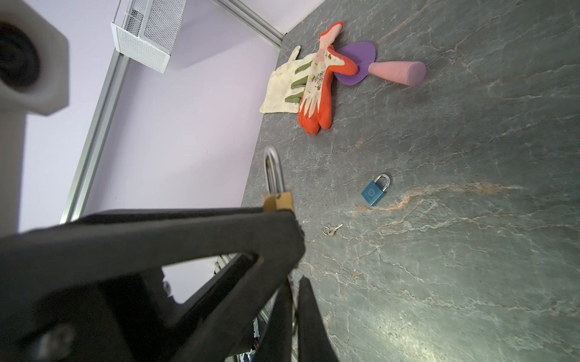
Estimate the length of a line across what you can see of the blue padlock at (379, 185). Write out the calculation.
Real size ≈ 4.3 cm
Edge pixels: (366, 200), (388, 176)
Size in pixels = √((388 − 366)² + (200 − 176)²) = 33 px
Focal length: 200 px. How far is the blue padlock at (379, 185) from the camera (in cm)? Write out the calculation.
Distance from the camera = focal length × real size / size in pixels = 200 × 4.3 / 33 = 26.1 cm
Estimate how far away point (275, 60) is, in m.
0.74
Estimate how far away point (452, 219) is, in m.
0.21
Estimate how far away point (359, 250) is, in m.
0.29
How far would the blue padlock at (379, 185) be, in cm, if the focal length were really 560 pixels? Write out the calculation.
Distance from the camera = focal length × real size / size in pixels = 560 × 4.3 / 33 = 73.0 cm
